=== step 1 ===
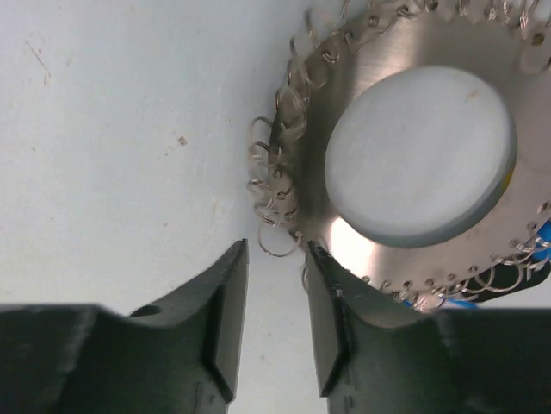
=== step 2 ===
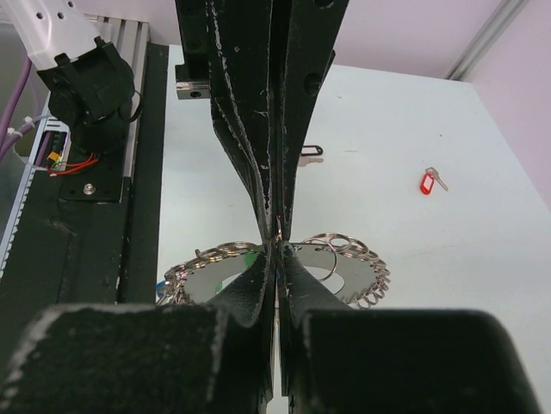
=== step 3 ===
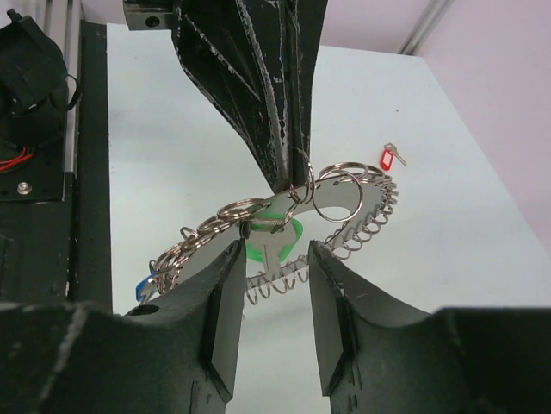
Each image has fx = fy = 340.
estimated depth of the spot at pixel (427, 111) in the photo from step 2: 701 millimeters
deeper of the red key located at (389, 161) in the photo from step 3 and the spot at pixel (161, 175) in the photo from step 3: The red key located at (389, 161) in the photo from step 3
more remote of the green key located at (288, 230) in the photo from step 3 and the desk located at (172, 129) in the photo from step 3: The desk
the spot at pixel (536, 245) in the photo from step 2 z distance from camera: 575 millimeters
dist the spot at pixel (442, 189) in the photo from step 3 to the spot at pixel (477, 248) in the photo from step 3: 116 millimeters
